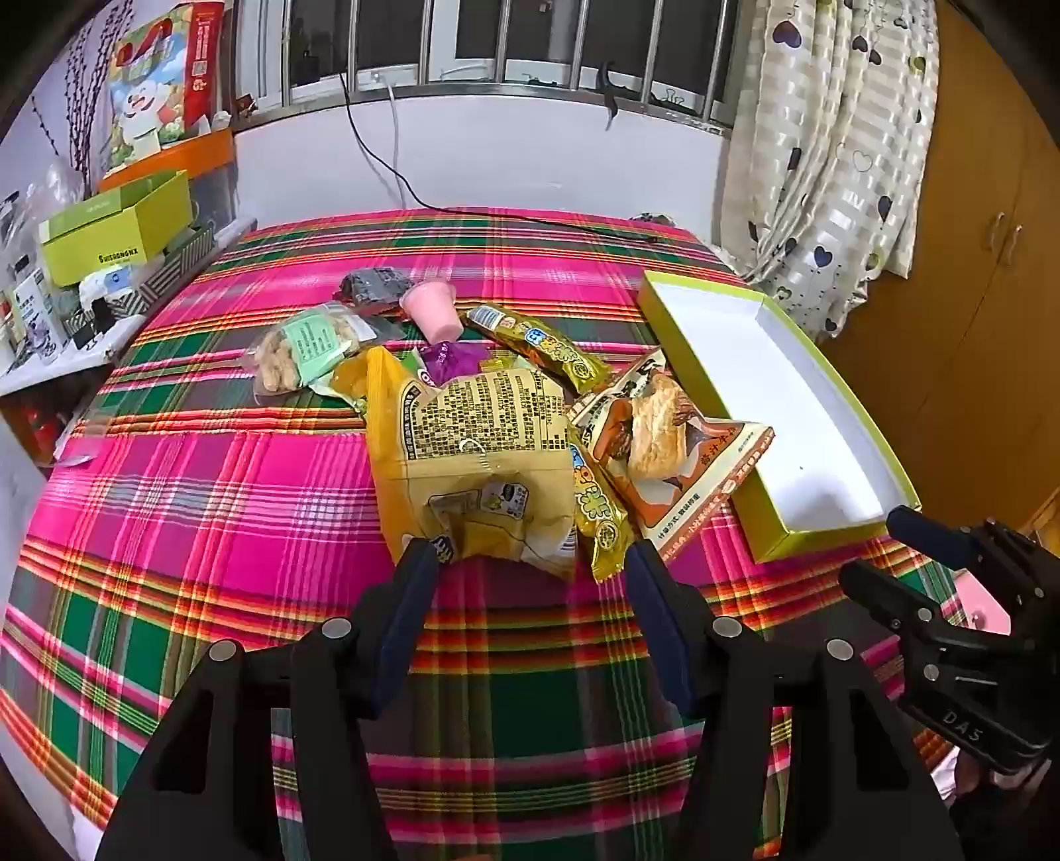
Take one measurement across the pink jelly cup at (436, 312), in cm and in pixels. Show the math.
Real span ≈ 3.5 cm
Endpoints: (409, 319), (456, 307)
Span in the image = √((456 − 409)² + (319 − 307)²) = 49 px
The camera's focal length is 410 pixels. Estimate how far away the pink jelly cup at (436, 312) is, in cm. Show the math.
Distance from the camera = focal length × real span ÷ span in the image = 410 × 3.5 ÷ 49 = 29.3 cm
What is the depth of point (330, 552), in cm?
17.9
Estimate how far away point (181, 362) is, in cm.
26.6
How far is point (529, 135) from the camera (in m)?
0.606
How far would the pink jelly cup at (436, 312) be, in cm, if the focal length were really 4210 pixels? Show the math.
Distance from the camera = focal length × real span ÷ span in the image = 4210 × 3.5 ÷ 49 = 300.7 cm
